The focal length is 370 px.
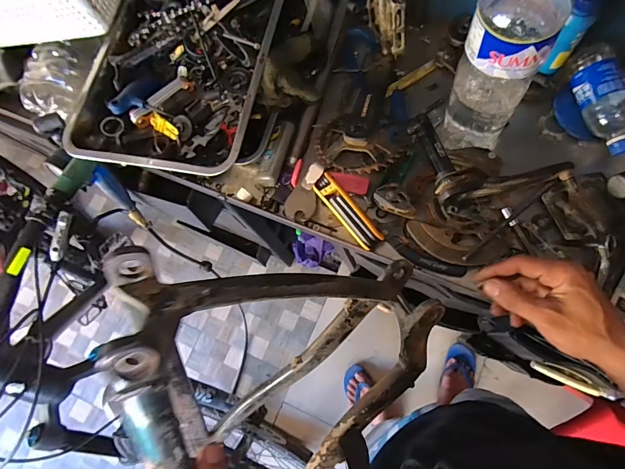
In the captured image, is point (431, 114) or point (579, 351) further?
point (431, 114)

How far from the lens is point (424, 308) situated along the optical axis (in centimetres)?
35.0

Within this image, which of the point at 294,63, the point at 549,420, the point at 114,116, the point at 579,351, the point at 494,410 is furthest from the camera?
the point at 549,420

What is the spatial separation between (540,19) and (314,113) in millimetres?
336

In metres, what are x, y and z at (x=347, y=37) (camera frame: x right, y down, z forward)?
(0.064, -0.344, 0.647)

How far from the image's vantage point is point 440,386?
1210mm

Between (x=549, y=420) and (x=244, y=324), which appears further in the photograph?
(x=244, y=324)

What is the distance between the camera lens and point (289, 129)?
58.0 cm

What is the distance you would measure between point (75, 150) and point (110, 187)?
0.175 metres

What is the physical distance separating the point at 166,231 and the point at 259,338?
612mm

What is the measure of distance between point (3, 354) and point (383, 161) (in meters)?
0.648

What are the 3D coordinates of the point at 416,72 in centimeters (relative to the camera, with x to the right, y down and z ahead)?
(17.4, -26.9, 60.3)

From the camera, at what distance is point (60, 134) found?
0.625 metres

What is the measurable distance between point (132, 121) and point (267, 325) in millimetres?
937

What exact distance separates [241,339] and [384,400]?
3.632 ft

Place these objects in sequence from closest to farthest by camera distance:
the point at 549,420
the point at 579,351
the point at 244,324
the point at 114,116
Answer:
the point at 579,351 < the point at 114,116 < the point at 549,420 < the point at 244,324

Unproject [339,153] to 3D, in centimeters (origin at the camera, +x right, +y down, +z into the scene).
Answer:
(4.5, -12.7, 58.0)

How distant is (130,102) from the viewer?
0.610m

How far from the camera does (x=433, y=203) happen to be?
534 millimetres

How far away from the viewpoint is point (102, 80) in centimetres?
63.8

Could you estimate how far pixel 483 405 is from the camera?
1.658ft

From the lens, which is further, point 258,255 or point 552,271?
point 258,255

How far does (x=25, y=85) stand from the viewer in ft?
2.159
